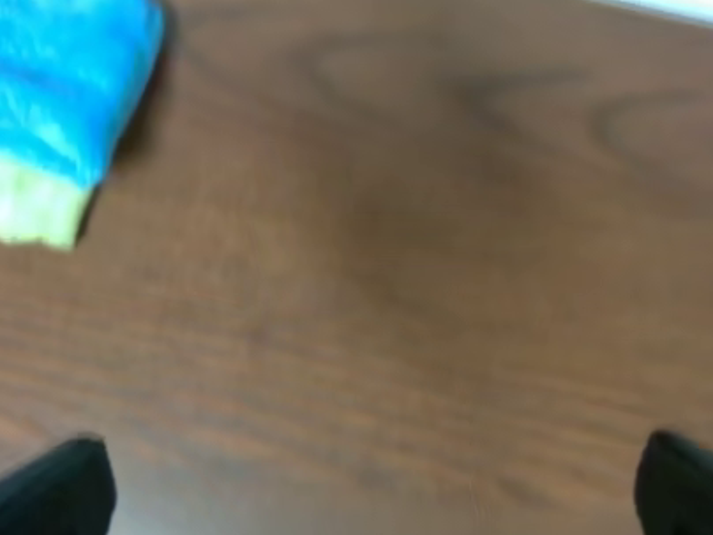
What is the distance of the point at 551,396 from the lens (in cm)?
33.5

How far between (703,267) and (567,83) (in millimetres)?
151

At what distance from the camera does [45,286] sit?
311 mm

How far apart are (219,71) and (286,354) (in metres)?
0.18

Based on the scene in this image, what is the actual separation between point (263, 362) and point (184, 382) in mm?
43

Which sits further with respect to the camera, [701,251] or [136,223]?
[701,251]

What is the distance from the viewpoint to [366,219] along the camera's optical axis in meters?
0.34

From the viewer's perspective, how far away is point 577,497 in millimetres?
324

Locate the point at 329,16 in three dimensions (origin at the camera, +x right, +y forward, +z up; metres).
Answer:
(-0.018, 0.374, 0.165)

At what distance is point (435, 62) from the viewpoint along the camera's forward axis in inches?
14.85

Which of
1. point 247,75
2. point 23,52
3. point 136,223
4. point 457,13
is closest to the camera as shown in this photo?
point 23,52

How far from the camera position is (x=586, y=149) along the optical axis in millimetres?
376

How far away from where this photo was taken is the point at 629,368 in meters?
0.34

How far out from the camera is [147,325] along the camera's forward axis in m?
0.31

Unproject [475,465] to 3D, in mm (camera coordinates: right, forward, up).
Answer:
(67, 321, -110)

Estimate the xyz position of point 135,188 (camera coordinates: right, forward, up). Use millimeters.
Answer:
(-127, 330, 46)

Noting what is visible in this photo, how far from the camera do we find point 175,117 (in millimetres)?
344

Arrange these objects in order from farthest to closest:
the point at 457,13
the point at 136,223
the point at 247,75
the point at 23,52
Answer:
the point at 457,13 → the point at 247,75 → the point at 136,223 → the point at 23,52

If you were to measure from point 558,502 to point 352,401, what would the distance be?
0.13 m

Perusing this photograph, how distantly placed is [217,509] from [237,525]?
1.3 centimetres

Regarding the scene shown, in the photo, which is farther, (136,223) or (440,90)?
(440,90)

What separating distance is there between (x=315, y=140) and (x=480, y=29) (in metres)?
0.14

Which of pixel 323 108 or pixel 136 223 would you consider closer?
pixel 136 223
